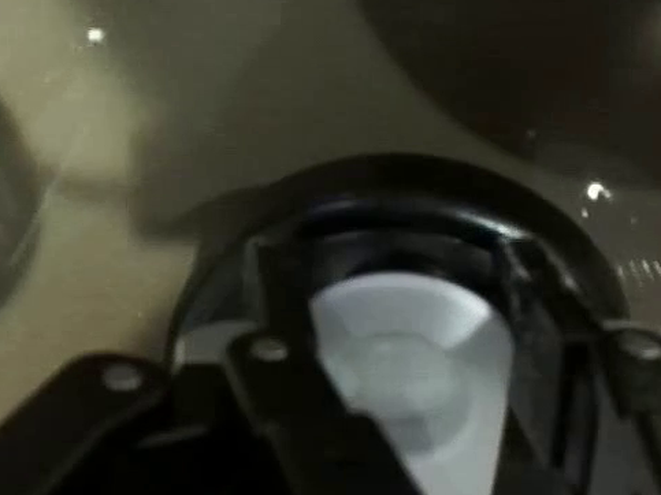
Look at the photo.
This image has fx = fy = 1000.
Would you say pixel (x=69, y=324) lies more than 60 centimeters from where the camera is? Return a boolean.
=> false
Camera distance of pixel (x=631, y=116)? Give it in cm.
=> 25 centimeters
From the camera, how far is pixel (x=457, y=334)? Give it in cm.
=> 18 centimeters
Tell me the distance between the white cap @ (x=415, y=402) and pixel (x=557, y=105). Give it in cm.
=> 10 centimeters
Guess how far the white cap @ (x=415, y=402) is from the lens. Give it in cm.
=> 18 centimeters
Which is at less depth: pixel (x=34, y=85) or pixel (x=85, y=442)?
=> pixel (x=85, y=442)
